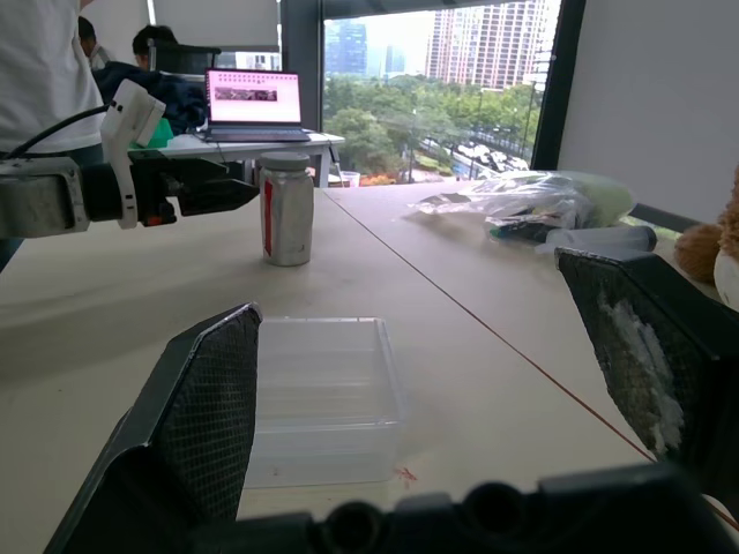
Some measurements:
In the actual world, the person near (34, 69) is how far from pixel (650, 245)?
114.3 centimetres

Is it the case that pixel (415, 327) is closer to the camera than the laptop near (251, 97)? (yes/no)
yes

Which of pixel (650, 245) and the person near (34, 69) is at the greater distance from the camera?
the person near (34, 69)

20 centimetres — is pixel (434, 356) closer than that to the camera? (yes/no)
no

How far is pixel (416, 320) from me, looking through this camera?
39.6 centimetres

